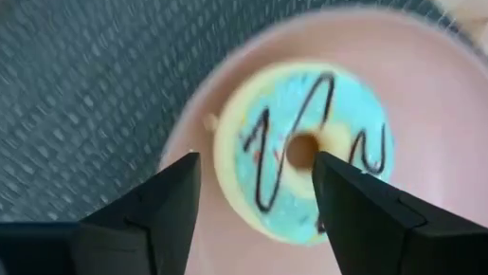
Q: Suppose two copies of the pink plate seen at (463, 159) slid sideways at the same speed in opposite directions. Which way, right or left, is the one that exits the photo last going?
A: left
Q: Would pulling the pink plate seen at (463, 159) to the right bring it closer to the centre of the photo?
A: no
